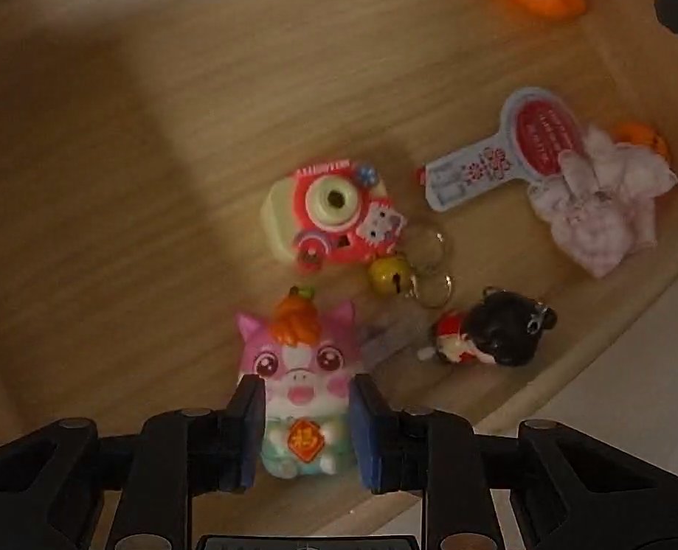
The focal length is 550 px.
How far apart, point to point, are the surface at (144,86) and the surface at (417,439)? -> 18.1 cm.
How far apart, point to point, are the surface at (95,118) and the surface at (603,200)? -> 23.6 cm.
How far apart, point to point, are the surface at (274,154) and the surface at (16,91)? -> 11.4 cm.
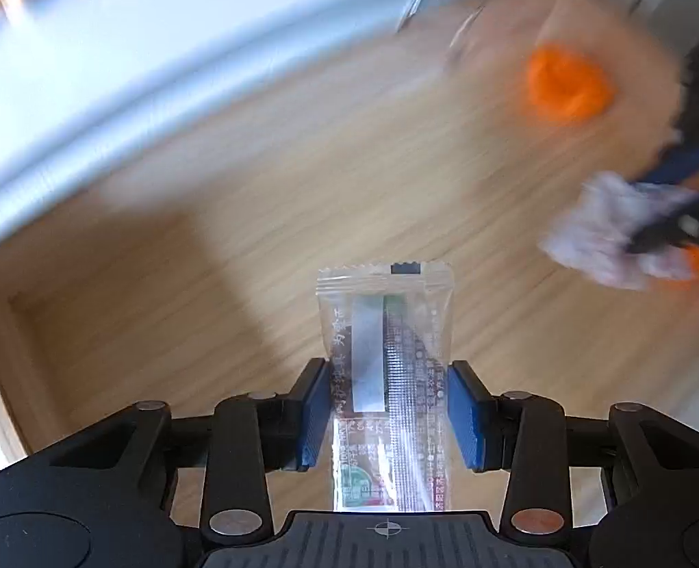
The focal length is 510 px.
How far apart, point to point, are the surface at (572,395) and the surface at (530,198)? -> 11.7 cm.
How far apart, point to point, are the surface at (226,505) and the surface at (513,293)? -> 22.7 cm.
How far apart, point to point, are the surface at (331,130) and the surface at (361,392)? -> 17.7 cm.
